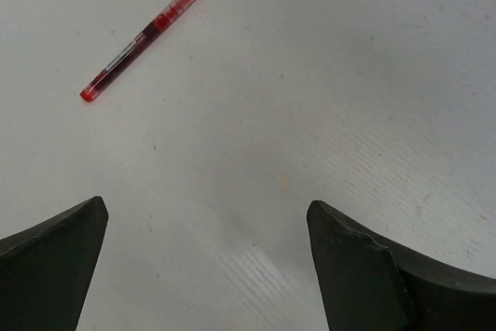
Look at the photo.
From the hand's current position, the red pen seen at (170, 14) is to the left.
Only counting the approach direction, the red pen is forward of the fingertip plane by 6.4 inches.
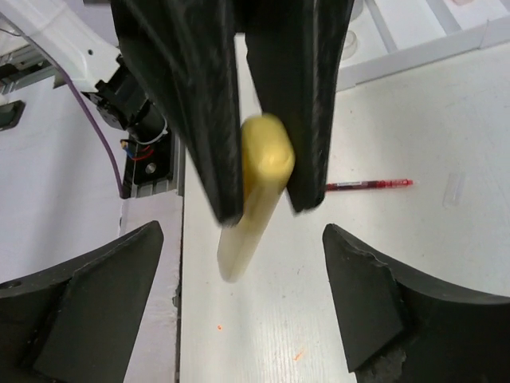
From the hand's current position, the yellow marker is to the right.
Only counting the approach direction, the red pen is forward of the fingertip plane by 6.5 inches.
